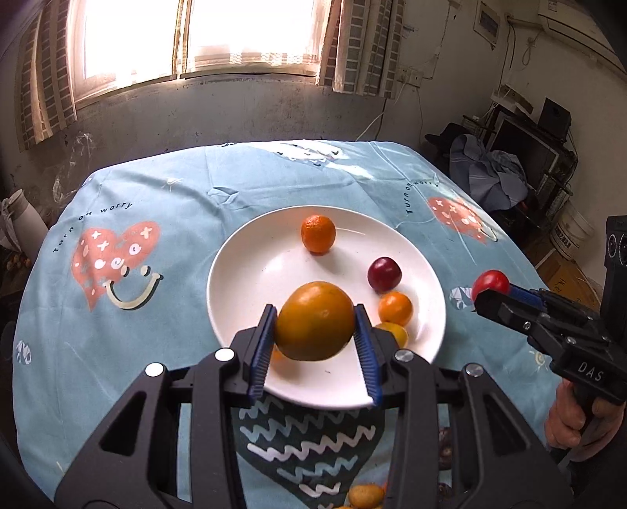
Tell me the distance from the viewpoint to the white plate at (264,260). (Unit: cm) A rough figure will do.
~28 cm
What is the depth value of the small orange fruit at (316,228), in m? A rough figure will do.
~0.29 m
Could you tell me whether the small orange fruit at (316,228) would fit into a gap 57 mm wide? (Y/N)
Y
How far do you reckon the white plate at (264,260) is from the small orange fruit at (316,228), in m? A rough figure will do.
~0.07 m
